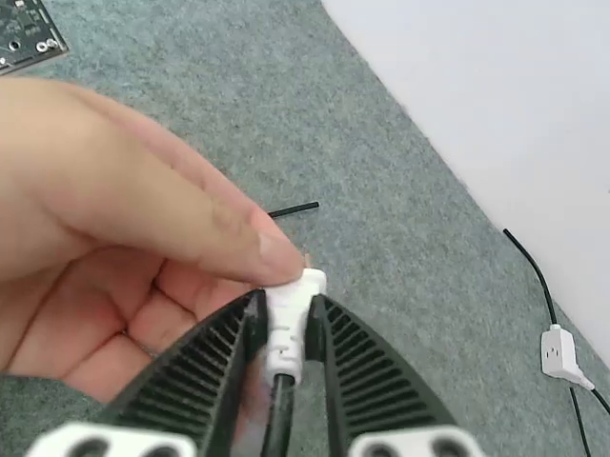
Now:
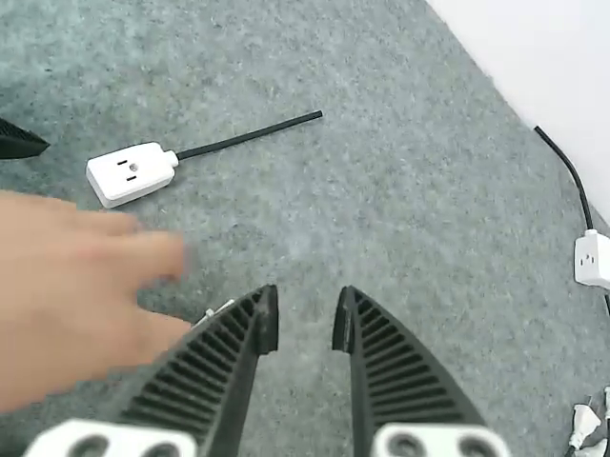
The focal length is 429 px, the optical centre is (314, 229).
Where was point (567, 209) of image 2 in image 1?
[534, 305]
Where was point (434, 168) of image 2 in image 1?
[414, 259]
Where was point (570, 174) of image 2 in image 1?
[535, 273]
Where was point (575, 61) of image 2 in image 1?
[535, 177]
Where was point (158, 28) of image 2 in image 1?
[187, 124]
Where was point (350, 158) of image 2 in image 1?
[340, 244]
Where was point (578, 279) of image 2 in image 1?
[544, 371]
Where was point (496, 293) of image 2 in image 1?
[468, 379]
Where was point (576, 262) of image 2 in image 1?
[542, 354]
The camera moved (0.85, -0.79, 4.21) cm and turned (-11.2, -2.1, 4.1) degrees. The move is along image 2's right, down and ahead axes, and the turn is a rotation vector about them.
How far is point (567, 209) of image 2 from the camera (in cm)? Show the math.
Match in image 1: (534, 305)
Lens distortion: small
With the camera's turn undone = (534, 305) rotated by (11.2, 2.1, -4.1) degrees = (553, 205)
Shift in x = 553 − 567 = -14 px
Pixels from centre = 553 − 314 = 239 px
Depth = (focal length × move right − pixels from centre × move ahead) ÷ shift = (429 × 0.85 − 239 × 4.21) ÷ (-14) = (364.65 − 1006.19) ÷ (-14) = -641.54 ÷ (-14) = 45.8 cm
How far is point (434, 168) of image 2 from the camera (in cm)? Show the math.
Match in image 1: (414, 259)
Lens distortion: small
With the camera's turn undone = (414, 259) rotated by (11.2, 2.1, -4.1) degrees = (430, 167)
Shift in x = 430 − 434 = -4 px, too small to triangulate
Depth ≈ 40.7 cm
